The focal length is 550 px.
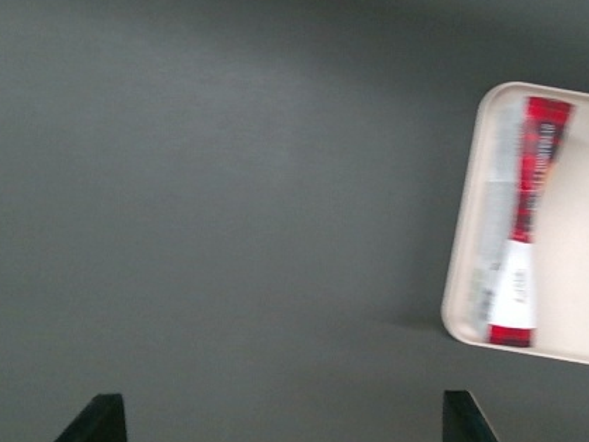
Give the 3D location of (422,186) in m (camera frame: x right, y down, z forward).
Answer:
(0.130, -0.035, 0.549)

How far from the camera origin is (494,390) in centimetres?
55.5

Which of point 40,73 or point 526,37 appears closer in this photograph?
point 526,37

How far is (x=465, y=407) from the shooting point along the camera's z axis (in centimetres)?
13.1

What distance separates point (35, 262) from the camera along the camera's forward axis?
584mm

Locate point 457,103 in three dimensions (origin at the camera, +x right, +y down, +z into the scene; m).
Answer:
(0.164, -0.118, 0.541)

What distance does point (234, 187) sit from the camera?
0.563 m

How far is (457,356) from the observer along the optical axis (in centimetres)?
55.6

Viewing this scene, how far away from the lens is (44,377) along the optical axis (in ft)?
1.941

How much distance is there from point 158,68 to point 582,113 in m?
0.431

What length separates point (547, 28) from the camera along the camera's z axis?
0.530 metres

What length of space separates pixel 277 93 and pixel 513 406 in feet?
1.326

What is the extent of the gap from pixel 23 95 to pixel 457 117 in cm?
44.6

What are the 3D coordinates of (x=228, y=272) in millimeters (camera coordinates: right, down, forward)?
(-68, 53, 569)

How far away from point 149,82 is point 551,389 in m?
0.521

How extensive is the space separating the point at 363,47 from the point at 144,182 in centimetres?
26.3

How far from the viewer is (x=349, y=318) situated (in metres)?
0.562

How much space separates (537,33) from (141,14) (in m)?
0.399

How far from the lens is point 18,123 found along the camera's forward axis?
0.577m

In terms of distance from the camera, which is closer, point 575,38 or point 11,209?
point 575,38
